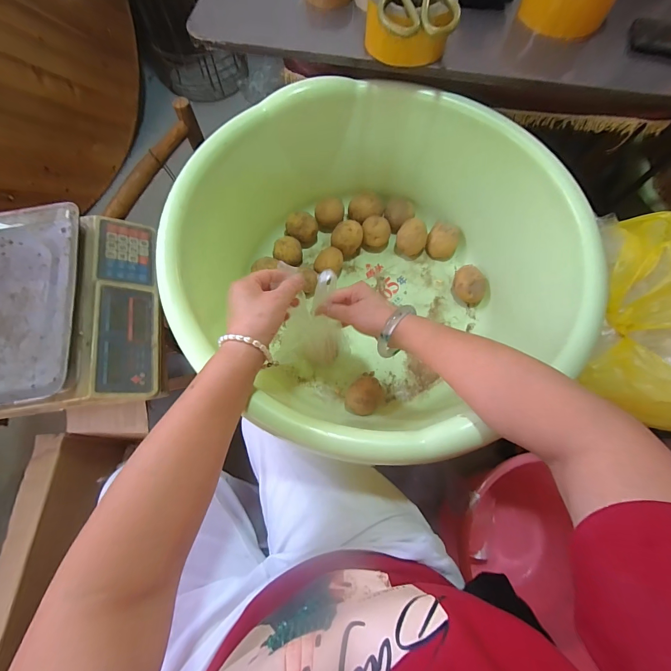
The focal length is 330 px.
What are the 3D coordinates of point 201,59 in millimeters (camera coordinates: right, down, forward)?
(-505, -1044, 1264)

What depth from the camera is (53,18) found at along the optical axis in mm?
959

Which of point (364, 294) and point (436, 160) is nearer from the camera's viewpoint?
point (364, 294)

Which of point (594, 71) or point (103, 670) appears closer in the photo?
point (103, 670)

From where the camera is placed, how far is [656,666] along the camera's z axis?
0.491ft

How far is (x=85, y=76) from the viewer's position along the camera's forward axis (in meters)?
1.069

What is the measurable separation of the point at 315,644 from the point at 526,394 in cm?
23.7

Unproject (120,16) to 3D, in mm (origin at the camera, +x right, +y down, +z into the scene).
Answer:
(-709, -1052, 1100)

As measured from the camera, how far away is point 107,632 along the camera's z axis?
197 millimetres

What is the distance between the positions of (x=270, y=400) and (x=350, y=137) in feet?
1.634

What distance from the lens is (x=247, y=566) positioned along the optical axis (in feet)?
1.323

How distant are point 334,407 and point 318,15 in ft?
2.135

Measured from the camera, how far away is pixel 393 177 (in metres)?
0.666

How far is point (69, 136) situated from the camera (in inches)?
42.02

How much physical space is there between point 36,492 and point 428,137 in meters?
0.944

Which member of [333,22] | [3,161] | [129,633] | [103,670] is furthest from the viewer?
[3,161]

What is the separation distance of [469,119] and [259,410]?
1.832 ft

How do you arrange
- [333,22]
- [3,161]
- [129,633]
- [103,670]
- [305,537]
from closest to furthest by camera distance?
1. [103,670]
2. [129,633]
3. [305,537]
4. [333,22]
5. [3,161]

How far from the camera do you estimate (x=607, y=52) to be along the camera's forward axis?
0.951m

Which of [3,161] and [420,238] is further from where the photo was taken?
[3,161]

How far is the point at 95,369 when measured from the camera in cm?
52.4

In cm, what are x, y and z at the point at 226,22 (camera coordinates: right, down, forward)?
(-17.2, -49.6, 52.9)

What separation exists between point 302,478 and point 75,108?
4.443 feet
